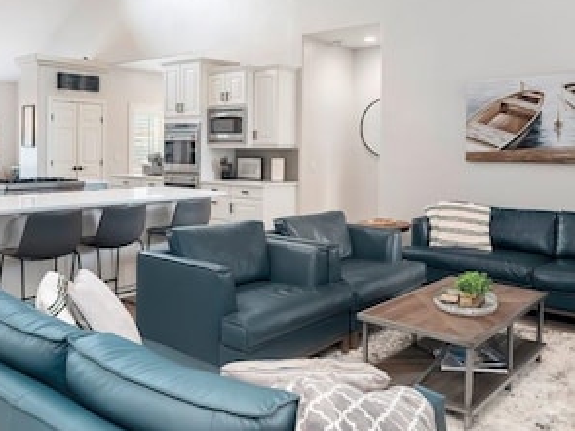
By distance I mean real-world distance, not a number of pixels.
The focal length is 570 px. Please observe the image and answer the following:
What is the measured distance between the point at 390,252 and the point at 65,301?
111 inches

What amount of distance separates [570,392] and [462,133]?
111 inches

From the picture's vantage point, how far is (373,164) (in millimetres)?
7104

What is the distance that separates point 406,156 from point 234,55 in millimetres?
2687

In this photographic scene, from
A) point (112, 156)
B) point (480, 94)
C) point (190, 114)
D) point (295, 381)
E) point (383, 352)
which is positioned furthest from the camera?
point (112, 156)

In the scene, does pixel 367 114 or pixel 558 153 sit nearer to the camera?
pixel 558 153

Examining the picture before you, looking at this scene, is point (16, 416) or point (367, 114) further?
point (367, 114)

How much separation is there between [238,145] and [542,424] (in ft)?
15.4

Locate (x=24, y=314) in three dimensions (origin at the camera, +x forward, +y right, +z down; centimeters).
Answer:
(169, -77, 28)

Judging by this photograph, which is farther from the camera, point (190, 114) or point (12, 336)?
point (190, 114)

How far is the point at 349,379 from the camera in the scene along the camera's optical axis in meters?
1.51

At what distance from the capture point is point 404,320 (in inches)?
118

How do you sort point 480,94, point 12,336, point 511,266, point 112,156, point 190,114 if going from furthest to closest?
point 112,156 → point 190,114 → point 480,94 → point 511,266 → point 12,336

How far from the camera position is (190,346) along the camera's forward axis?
3.29 metres

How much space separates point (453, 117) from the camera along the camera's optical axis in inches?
214

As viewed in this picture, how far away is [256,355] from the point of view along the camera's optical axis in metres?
3.14

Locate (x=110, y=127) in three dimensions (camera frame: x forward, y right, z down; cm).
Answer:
(876, -280, -141)

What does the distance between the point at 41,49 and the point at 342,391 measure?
31.2 feet

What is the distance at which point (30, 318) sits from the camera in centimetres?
165

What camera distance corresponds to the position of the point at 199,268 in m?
3.21

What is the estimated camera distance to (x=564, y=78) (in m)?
4.79

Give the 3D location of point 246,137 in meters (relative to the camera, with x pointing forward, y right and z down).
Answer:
(6.64, -0.49, -0.94)

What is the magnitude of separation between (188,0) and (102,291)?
6400mm
